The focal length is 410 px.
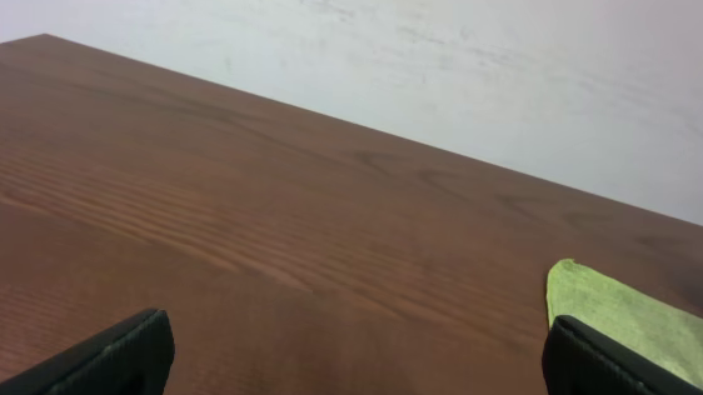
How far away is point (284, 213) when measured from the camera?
400mm

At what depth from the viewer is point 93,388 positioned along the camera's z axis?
7.0 cm

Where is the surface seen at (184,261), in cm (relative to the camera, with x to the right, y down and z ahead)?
(-13.1, 5.0, 32.0)

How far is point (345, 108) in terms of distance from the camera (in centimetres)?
62.6

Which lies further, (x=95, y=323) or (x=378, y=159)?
(x=378, y=159)

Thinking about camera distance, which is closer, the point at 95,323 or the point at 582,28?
the point at 95,323

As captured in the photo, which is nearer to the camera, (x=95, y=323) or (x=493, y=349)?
(x=95, y=323)

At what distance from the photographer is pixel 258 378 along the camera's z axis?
0.26 metres

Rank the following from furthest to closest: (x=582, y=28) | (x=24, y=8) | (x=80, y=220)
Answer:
(x=24, y=8)
(x=582, y=28)
(x=80, y=220)

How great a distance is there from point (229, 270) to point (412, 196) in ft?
0.79

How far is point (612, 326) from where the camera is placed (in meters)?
0.37

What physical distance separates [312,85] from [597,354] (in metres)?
0.59

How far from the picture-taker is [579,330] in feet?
0.27

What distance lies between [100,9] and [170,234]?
1.531ft

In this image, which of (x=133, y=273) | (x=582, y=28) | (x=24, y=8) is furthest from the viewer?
(x=24, y=8)

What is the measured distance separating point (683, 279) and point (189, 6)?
0.74 meters

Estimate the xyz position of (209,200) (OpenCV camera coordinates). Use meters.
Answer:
(-0.135, 0.003, 0.390)

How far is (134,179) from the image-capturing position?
39.0 centimetres

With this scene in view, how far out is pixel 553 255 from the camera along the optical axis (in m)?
0.45

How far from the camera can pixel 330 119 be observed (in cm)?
61.7

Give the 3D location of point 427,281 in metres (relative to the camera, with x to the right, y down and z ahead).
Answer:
(0.068, 0.076, 0.368)

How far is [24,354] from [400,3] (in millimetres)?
534

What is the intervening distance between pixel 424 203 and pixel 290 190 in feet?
0.52
